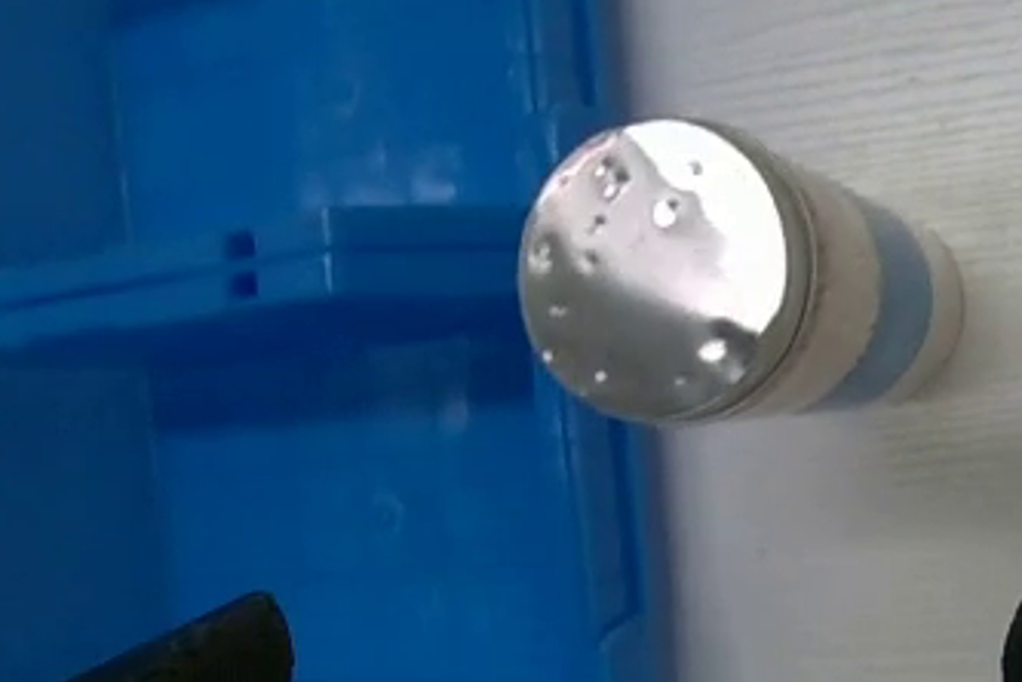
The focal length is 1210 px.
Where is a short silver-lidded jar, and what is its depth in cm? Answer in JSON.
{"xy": [704, 278], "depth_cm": 21.8}
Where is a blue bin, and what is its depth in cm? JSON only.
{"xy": [207, 41], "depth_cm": 45.1}
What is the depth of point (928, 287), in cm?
30.0
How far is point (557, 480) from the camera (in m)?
0.350
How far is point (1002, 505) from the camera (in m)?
0.349
